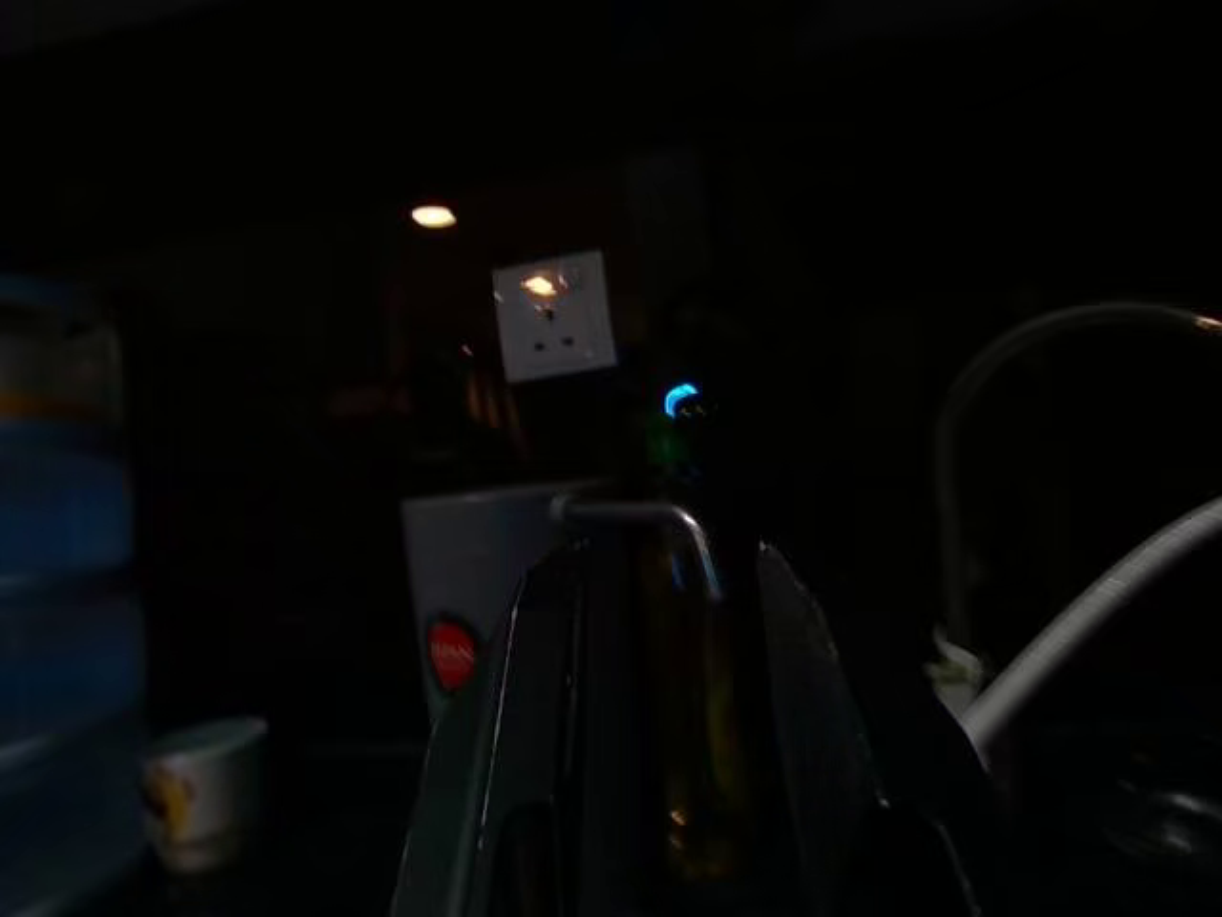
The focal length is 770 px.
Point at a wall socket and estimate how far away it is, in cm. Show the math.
Location: (556, 316)
Endpoints: (545, 261), (562, 374)
Size in the image = √((562 − 545)² + (374 − 261)²) = 114 px
True size ≈ 8.1 cm
Distance = focal length × true size / size in the image = 770 × 8.1 / 114 = 54.7 cm
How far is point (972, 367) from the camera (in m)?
0.413
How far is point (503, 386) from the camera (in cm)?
56.0
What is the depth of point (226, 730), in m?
0.566
